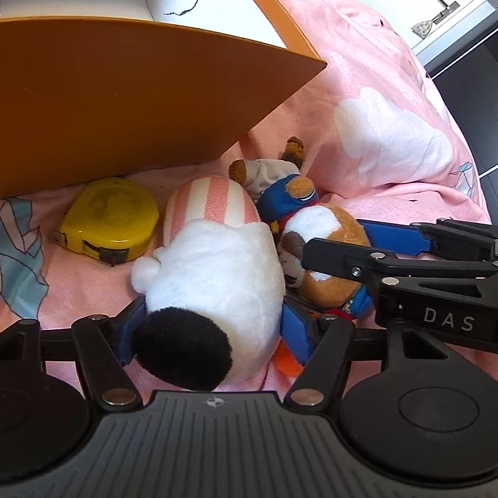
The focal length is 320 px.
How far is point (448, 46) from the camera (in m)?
1.388
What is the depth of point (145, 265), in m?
0.145
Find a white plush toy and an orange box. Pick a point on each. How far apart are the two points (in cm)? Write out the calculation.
White plush toy: pixel (217, 284), depth ≈ 12.4 cm
Orange box: pixel (63, 108), depth ≈ 11.0 cm
Offset in the image plane ≈ 9.2 cm
Depth offset = 12.4 - 11.0 = 1.4 cm
Straight-line distance = sqrt(offset in the image plane^2 + depth offset^2) = sqrt(9.2^2 + 1.4^2) = 9.3 cm
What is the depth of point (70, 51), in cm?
8.4
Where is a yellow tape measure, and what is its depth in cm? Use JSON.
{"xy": [110, 220], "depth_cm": 17.2}
